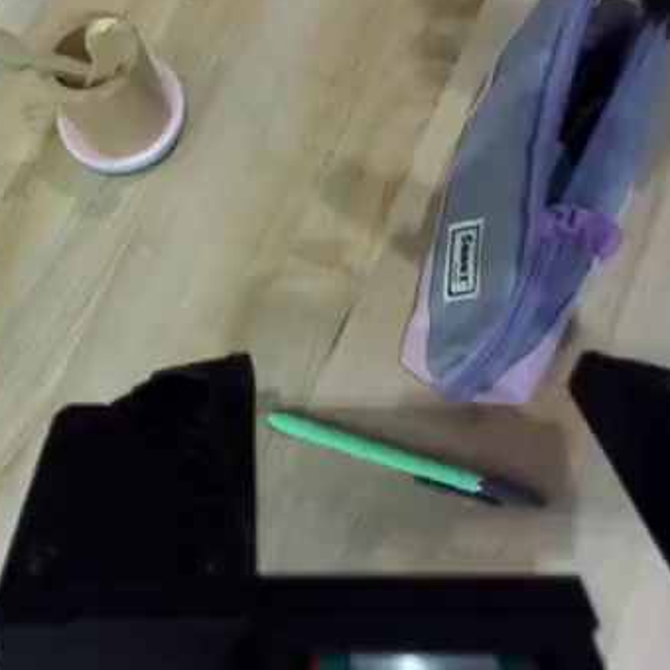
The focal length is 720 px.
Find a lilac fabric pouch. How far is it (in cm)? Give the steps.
Location: (552, 146)
Edge pixels: (454, 159), (621, 206)
Apparent span = sqrt((621 - 454)^2 + (206 - 159)^2) = 173 px
Actual span: about 8.2 cm
Distance = focal length * actual span / apparent span = 720 * 8.2 / 173 = 34.1 cm
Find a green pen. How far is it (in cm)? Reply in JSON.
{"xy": [446, 475], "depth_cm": 36.7}
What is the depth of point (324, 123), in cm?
43.8
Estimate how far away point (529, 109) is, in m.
0.327
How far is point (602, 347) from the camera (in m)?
0.384
